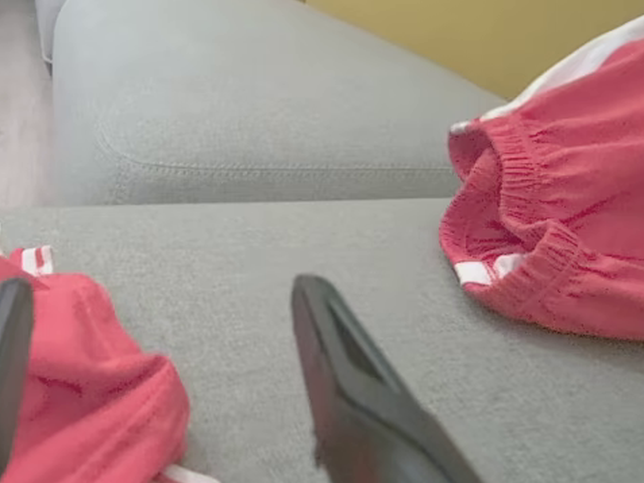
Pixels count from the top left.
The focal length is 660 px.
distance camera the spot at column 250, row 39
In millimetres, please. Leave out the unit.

908

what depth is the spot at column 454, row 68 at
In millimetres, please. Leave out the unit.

1105

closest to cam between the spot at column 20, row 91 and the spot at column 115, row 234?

spot at column 115, row 234

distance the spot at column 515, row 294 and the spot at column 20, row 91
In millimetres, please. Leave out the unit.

1721

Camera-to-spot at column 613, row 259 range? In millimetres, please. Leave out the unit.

325

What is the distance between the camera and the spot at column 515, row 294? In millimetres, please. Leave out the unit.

324

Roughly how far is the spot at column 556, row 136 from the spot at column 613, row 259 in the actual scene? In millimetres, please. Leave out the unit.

71

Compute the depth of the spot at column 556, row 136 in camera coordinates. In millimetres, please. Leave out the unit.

362

